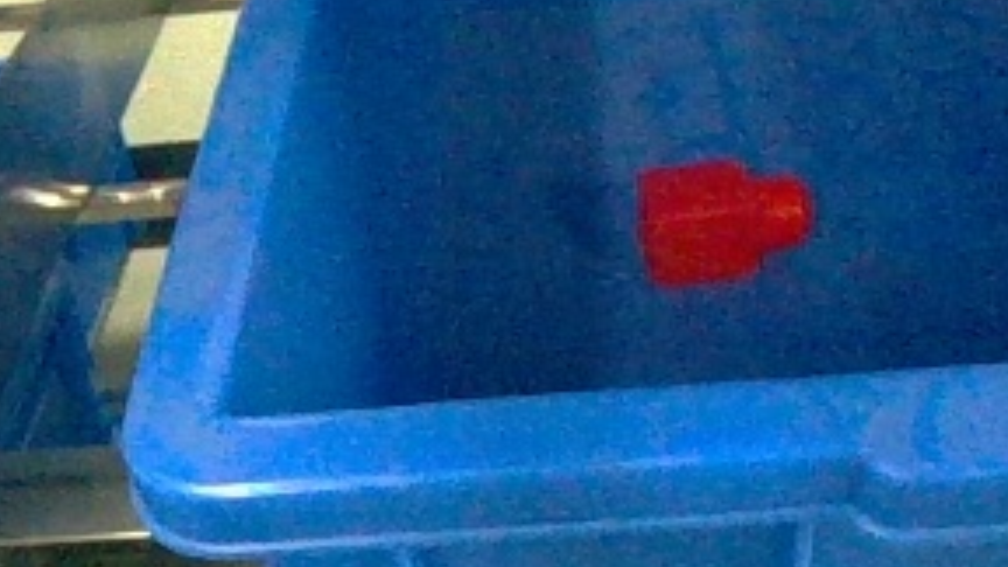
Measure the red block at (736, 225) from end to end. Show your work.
Actual span ≈ 6.3 cm
Endpoints: (638, 225), (810, 225)
Span in the image = 810 − 638 = 172 px
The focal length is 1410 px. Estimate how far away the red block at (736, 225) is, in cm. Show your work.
Depth = focal length × actual span ÷ span in the image = 1410 × 6.3 ÷ 172 = 51.6 cm
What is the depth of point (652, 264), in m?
0.516
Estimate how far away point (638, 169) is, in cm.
57.5
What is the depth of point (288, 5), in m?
0.342
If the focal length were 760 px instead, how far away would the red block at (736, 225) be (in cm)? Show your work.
Depth = focal length × actual span ÷ span in the image = 760 × 6.3 ÷ 172 = 27.8 cm
